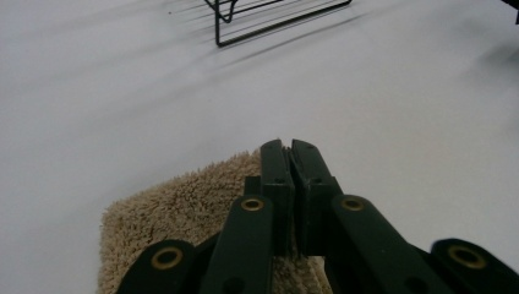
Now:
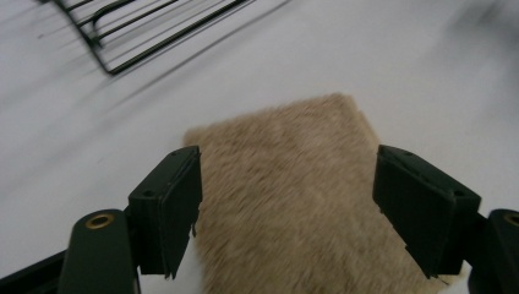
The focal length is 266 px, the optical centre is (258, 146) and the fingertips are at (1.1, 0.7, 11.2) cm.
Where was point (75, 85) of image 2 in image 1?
[193, 48]
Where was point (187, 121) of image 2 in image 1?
[272, 90]
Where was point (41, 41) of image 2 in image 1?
[170, 16]
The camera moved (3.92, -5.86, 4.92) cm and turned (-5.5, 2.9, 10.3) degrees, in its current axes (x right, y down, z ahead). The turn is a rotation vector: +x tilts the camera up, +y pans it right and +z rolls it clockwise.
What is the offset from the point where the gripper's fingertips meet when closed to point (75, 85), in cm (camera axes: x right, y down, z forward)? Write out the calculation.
Match in image 1: (193, 48)
Lens distortion: small
With the camera's turn undone = (193, 48) rotated by (5.5, -2.9, -10.3) degrees = (156, 32)
Parallax in x = 156 - 75 = 81 px
Pixels from centre = 156 - 258 = -102 px
Depth = (focal length * move right - pixels from centre * move ahead) / parallax = (266 * 3.92 - (-102) * 4.92) / 81 = (1042.72 - (-501.84)) / 81 = 1544.56 / 81 = 19.1 cm
Right of the camera ≈ -13.4 cm
Down from the camera ≈ -4.4 cm
Offset = (right, down, depth) - fingertips = (-13.4, -4.4, 19.1) - (1.1, 0.7, 11.2) = (-14.5, -5.1, 7.9) cm
Is that point where the fingertips would close? no
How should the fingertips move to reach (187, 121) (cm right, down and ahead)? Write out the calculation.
Match in image 1: (272, 90)
Lens distortion: small
With the camera's turn undone = (272, 90) rotated by (5.5, -2.9, -10.3) degrees = (246, 62)
Parallax in x = 246 - 187 = 59 px
Pixels from centre = 246 - 258 = -12 px
Depth = (focal length * move right - pixels from centre * move ahead) / parallax = (266 * 3.92 - (-12) * 4.92) / 59 = (1042.72 - (-59.04)) / 59 = 1101.76 / 59 = 18.7 cm
Right of the camera = (x - centre x) * depth / focal length = (187 - 258) * 18.7 / 266 = -5.0 cm
Down from the camera = (y - centre y) * depth / focal length = (121 - 146) * 18.7 / 266 = -1.8 cm
Offset = (right, down, depth) - fingertips = (-5.0, -1.8, 18.7) - (1.1, 0.7, 11.2) = (-6.1, -2.5, 7.5) cm
Is that point where the fingertips would close? no
